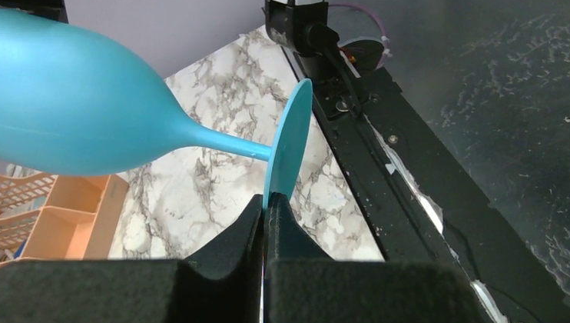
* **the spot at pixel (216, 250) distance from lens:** 3.3 in
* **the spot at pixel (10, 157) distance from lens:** 5.8 in
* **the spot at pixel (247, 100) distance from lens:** 23.8 in
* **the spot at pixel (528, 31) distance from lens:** 17.8 in
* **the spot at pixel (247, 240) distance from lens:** 3.6 in
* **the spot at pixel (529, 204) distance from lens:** 13.2 in
